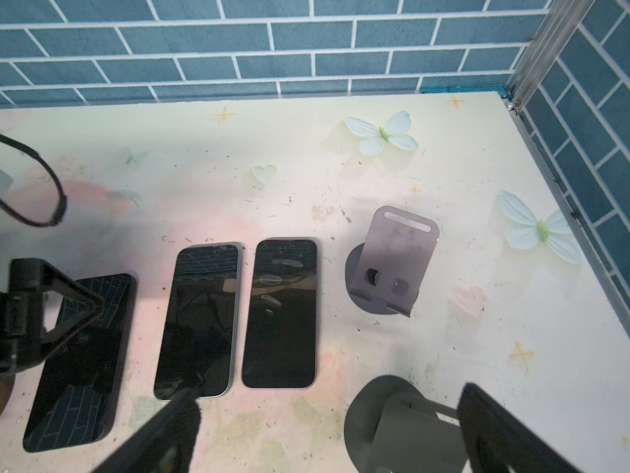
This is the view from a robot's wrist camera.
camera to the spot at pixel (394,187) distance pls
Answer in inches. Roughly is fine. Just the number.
14

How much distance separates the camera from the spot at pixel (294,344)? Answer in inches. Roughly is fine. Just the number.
10

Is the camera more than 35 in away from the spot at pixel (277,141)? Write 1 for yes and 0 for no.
0

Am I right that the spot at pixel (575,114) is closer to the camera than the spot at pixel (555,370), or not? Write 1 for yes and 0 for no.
0

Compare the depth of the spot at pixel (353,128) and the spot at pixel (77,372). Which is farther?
spot at pixel (353,128)

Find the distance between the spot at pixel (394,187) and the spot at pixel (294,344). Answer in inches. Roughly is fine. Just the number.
9

